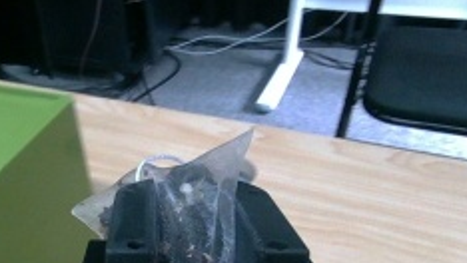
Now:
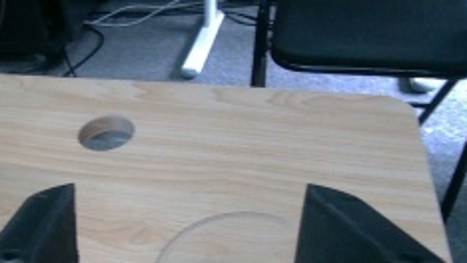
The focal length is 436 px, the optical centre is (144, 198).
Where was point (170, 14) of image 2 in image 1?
[249, 48]
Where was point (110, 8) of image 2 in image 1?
[189, 36]
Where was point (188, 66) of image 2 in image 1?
[263, 101]
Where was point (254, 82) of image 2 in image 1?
[340, 128]
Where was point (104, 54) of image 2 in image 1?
[180, 80]
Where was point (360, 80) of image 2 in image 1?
[441, 135]
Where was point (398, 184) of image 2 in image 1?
out of view
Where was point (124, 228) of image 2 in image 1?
out of view
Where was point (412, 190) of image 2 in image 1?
out of view
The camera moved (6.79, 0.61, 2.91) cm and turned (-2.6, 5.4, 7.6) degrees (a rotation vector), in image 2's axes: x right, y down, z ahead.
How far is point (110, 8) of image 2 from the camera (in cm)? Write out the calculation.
Same point in image 1: (189, 36)
Lens distortion: small
With the camera's turn undone = (189, 36) rotated by (2.6, -5.4, -7.6) degrees = (125, 12)
Parallax in x = 125 - 110 = 15 px
Pixels from centre = 125 - 144 = -19 px
Depth = (focal length * move right - pixels from centre * move ahead) / parallax = (436 * 6.79 - (-19) * 2.91) / 15 = (2960.44 - (-55.29)) / 15 = 3015.73 / 15 = 201.0 cm
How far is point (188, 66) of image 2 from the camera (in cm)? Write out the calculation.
Same point in image 1: (263, 101)
Lens distortion: small
With the camera's turn undone = (263, 101) rotated by (2.6, -5.4, -7.6) degrees = (206, 70)
Parallax in x = 206 - 188 = 18 px
Pixels from centre = 206 - 144 = 62 px
Depth = (focal length * move right - pixels from centre * move ahead) / parallax = (436 * 6.79 - 62 * 2.91) / 18 = (2960.44 - 180.42) / 18 = 2780.02 / 18 = 154.4 cm
